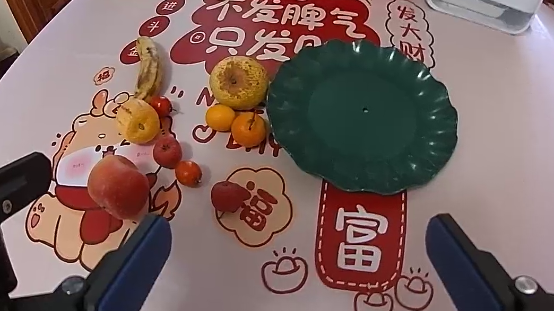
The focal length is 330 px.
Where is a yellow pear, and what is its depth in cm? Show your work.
Location: (239, 82)
Endpoints: (210, 72), (266, 91)
Span in the image = sqrt((266 - 210)^2 + (91 - 72)^2) = 59 px
Physical span ≈ 7.1 cm
Distance = focal length * physical span / span in the image = 330 * 7.1 / 59 = 39.7 cm
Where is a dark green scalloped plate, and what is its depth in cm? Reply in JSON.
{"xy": [364, 114], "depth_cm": 39.9}
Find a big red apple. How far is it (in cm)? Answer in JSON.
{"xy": [118, 188], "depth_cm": 27.5}
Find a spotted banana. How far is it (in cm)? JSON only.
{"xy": [149, 69], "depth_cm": 40.1}
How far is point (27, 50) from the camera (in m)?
0.481
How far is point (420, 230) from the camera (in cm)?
31.8
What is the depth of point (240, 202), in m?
0.314
